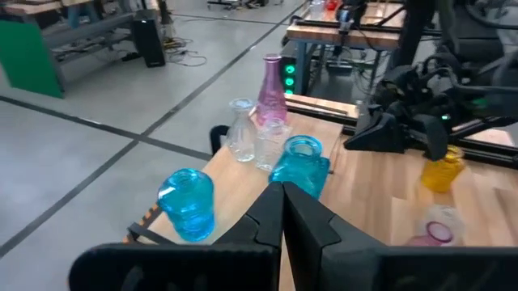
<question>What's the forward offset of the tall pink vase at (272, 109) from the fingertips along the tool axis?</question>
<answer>roughly 0.443 m</answer>
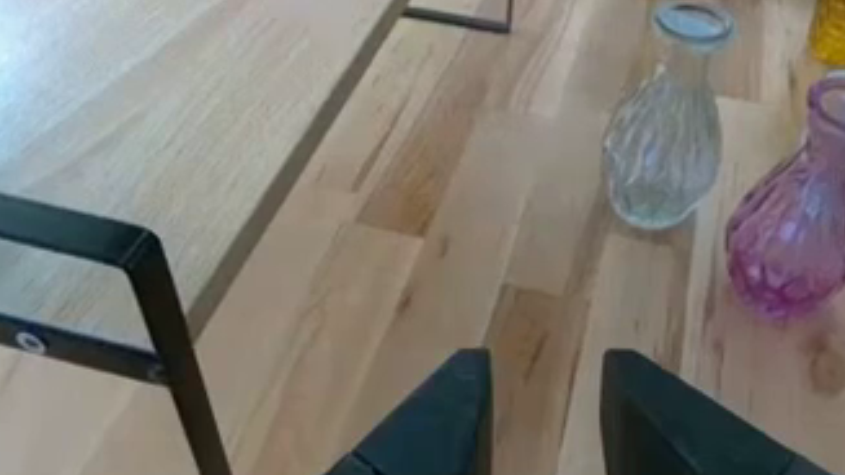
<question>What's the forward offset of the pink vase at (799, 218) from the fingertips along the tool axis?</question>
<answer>roughly 0.248 m</answer>
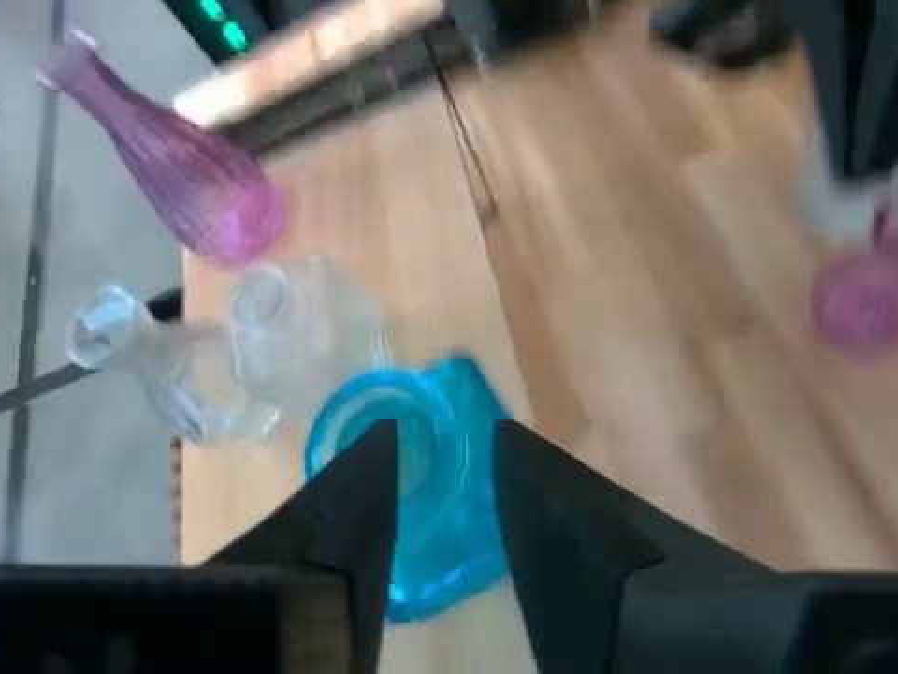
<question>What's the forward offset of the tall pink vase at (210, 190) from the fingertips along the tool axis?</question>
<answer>roughly 0.259 m</answer>
